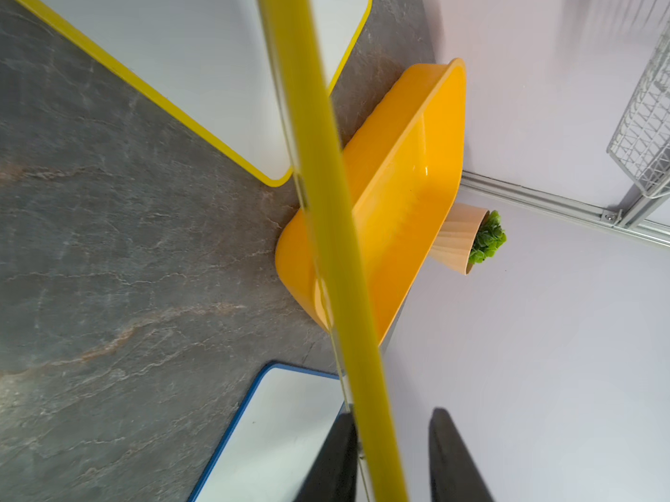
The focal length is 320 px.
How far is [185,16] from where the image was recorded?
0.20 meters

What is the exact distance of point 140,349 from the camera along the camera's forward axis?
25.4 cm

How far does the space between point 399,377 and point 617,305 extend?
523 millimetres

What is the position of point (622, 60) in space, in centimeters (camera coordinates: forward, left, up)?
(34.9, -36.4, 22.6)

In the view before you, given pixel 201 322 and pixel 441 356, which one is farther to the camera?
pixel 441 356

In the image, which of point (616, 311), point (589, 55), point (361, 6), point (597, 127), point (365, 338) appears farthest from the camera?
point (616, 311)

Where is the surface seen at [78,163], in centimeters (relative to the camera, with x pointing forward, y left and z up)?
(19.1, 13.1, 4.3)

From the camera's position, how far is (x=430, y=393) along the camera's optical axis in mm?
757

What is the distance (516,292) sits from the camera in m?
0.71

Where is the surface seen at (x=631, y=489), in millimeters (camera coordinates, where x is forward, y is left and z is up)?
(552, -591, -450)

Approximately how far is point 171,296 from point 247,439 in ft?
0.74

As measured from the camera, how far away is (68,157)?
0.19 m

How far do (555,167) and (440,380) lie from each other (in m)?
0.52

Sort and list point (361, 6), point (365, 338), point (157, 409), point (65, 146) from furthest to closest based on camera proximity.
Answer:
point (361, 6)
point (157, 409)
point (65, 146)
point (365, 338)

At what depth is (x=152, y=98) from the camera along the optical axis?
203mm

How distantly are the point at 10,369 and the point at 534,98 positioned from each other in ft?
2.08

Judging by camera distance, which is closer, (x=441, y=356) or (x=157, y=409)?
(x=157, y=409)

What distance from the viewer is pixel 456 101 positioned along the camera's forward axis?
419 mm

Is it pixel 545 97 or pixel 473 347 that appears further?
pixel 473 347

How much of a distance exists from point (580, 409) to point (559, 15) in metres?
0.70

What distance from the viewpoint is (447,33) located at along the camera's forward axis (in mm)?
445

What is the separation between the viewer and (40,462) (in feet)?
0.75

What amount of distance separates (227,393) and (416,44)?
45.1cm
